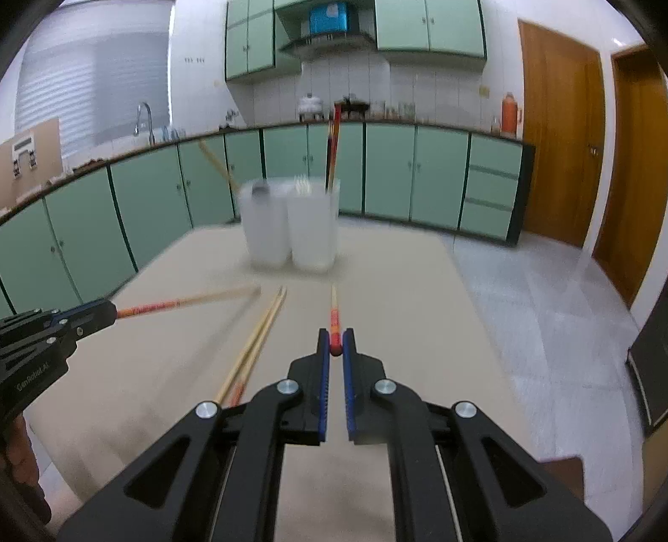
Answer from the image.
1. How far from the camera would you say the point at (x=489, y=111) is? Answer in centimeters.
about 156.4 cm
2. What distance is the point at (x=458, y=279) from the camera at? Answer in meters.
about 0.361 m
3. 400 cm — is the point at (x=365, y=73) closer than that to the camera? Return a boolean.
true
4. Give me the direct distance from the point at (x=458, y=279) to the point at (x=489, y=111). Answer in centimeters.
about 210.9 cm
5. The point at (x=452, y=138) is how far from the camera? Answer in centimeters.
about 141.3 cm
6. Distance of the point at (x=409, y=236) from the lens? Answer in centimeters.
about 49.9 cm
